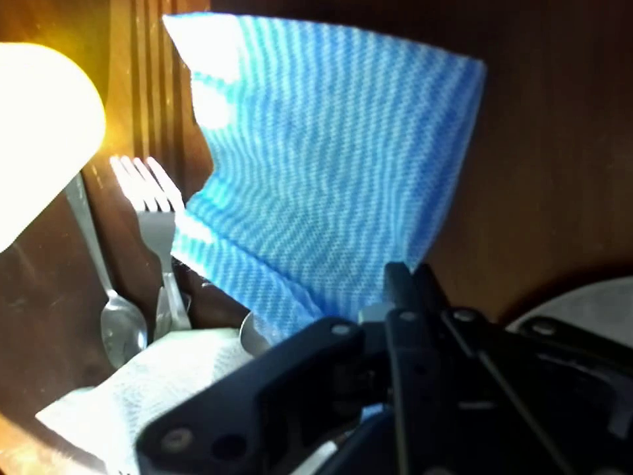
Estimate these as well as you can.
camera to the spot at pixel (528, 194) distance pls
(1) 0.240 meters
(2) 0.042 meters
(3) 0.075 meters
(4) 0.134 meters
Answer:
1
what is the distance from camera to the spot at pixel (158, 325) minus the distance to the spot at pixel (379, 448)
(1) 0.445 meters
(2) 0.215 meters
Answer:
2
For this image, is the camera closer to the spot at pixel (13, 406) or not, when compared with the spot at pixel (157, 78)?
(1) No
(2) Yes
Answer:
1
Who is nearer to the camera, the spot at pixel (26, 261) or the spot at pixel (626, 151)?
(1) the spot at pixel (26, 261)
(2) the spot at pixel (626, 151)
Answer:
2
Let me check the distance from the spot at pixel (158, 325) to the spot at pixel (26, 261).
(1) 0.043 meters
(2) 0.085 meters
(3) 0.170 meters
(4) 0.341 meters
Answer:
2
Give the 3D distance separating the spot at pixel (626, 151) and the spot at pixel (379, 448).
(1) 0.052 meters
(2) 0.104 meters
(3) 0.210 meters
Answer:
3
